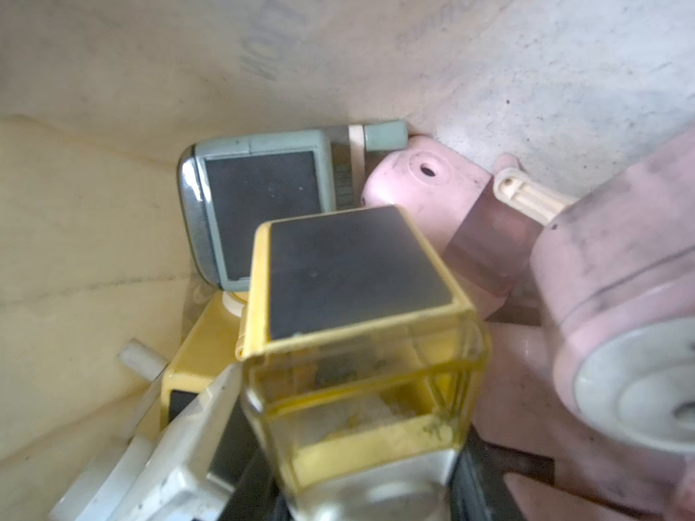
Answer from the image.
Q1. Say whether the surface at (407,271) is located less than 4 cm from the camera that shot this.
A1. no

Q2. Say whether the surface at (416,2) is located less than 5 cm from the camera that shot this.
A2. no

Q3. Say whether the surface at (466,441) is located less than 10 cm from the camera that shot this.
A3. yes

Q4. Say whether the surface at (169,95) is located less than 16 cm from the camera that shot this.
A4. yes

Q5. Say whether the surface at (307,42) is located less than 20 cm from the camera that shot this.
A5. yes

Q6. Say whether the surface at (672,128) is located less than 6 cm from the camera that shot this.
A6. no

